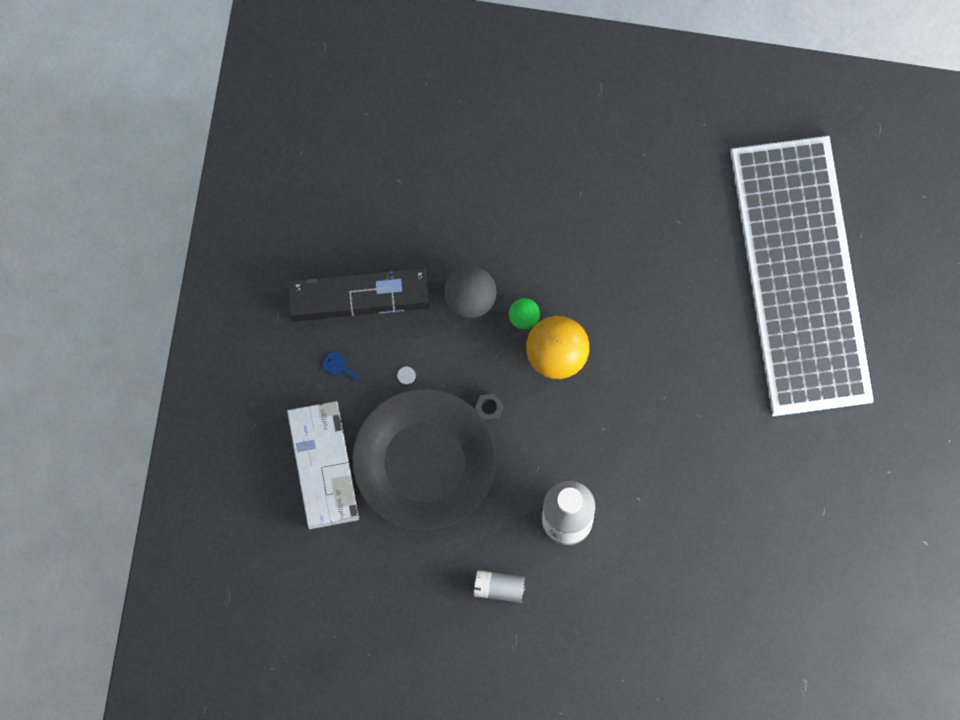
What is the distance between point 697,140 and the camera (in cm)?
406.4

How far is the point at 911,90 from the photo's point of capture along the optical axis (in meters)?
4.077

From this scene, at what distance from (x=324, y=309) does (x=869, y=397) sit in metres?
0.711

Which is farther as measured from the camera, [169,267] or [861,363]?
[169,267]

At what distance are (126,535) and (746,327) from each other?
1.089m

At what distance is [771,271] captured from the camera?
4011 mm

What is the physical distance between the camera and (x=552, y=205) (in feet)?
13.274

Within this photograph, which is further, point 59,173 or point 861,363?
point 59,173

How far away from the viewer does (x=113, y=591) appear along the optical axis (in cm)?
457.2

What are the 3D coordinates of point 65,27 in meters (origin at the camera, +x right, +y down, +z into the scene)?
(-0.638, -0.512, 4.756)

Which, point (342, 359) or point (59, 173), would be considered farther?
point (59, 173)

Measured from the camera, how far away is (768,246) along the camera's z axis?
4019mm

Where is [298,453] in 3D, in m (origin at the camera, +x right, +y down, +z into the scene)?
(-0.232, 0.119, 3.947)

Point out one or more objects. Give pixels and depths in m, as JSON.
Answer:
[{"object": "nut", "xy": [486, 399], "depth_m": 3.977}, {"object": "plate", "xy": [424, 459], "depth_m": 3.972}]

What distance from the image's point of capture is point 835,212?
4.028m

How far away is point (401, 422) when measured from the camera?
156.64 inches

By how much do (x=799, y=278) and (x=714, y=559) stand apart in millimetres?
383

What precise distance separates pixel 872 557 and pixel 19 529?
1.350 m
